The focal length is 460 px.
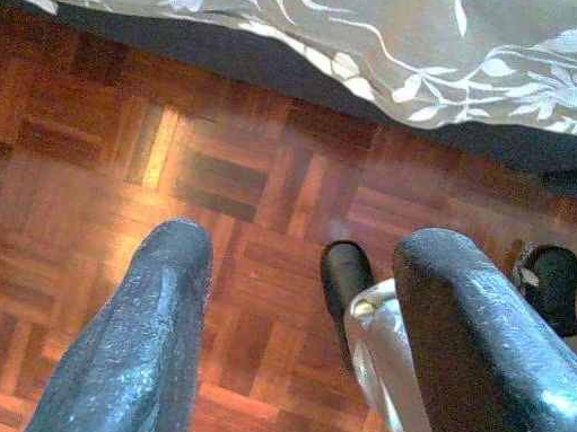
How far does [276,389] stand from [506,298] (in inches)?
26.71

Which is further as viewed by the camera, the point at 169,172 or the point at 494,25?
the point at 169,172

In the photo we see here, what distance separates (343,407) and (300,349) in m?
0.112

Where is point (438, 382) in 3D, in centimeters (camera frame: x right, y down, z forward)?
(2.7, 3.1, 8.4)

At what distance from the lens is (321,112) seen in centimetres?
67.8

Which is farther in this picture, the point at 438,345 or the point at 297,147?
the point at 297,147

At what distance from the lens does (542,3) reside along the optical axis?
269 mm

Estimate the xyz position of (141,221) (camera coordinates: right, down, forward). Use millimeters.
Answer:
(-223, 9, 685)

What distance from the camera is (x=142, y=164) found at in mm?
683

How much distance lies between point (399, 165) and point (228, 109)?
10.43 inches

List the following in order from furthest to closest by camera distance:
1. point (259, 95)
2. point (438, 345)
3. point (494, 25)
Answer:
point (259, 95), point (494, 25), point (438, 345)

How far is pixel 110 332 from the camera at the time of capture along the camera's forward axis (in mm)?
62

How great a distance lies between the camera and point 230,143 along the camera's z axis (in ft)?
2.232

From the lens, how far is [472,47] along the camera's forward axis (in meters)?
0.313

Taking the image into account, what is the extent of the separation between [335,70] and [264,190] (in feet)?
0.994

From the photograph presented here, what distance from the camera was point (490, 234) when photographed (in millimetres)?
681

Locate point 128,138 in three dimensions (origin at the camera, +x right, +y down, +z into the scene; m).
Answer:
(-0.243, -0.117, 0.682)

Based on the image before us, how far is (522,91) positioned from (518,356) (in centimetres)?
36.1

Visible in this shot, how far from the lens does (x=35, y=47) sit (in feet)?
2.222

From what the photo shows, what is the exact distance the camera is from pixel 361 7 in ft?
1.015

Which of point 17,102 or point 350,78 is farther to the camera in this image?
point 17,102

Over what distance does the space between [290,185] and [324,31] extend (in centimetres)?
34.5

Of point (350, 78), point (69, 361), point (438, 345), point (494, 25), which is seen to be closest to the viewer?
point (69, 361)
